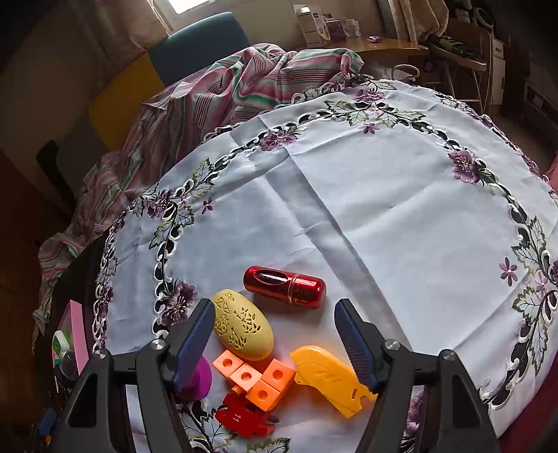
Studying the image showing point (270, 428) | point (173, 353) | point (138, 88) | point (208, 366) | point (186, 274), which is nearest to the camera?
point (173, 353)

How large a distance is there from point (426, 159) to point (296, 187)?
0.175 metres

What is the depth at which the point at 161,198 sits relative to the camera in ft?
1.159

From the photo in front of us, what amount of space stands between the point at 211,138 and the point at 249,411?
0.461 meters

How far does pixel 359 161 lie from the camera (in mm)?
239

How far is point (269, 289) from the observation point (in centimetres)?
17.8

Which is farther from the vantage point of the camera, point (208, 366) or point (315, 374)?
point (208, 366)

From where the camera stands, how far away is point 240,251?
0.233 m

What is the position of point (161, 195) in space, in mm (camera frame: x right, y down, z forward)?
(-213, -92, 359)

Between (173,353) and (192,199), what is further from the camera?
(192,199)

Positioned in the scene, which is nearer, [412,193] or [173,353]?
[173,353]

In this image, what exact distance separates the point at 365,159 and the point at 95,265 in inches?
21.65

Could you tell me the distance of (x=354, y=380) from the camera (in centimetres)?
11.2

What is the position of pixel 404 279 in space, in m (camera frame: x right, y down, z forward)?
(0.111, 0.031, 0.156)

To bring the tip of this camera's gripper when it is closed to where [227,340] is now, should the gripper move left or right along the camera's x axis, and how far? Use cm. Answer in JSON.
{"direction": "left", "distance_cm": 3.9}

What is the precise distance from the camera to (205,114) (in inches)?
15.91

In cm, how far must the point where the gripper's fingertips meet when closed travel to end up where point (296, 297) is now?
3.9

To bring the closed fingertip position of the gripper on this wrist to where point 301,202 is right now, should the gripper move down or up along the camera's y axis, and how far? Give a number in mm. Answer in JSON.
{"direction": "up", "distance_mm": 83}

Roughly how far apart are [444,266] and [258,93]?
434 millimetres

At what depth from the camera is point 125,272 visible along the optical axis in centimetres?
29.0

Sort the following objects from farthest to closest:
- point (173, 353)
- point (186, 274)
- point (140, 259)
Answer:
1. point (140, 259)
2. point (186, 274)
3. point (173, 353)

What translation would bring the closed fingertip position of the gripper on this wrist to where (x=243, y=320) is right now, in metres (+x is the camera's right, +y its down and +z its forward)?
(-0.026, 0.026, 0.035)

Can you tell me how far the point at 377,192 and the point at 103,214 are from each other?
73.0 centimetres

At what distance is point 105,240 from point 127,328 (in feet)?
0.878

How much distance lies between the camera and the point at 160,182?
15.10 inches

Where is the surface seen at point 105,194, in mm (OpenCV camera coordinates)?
(-554, -161, 527)

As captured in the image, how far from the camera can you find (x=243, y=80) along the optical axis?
1.169ft
